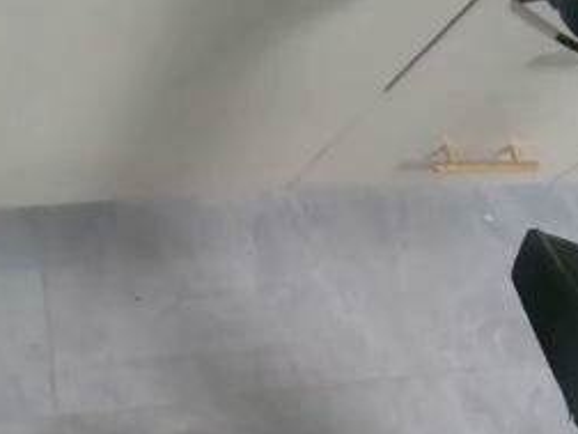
The image puts the grey floor seen at <216, 377> at a depth of 87 centimeters.
When point <514, 350> and point <10, 40> are compared by camera distance, the farther is point <514, 350>.
From the camera's viewpoint, the farther of point <443, 297> and point <276, 419> is point <443, 297>.
Straight-line distance, the grey floor seen at <216, 377> to point <443, 297>: 37 centimeters.
By my estimate, point <212, 267> is 93 centimeters from the camera.
Seen from the camera, point <542, 396> lies at a depth of 106 centimeters.
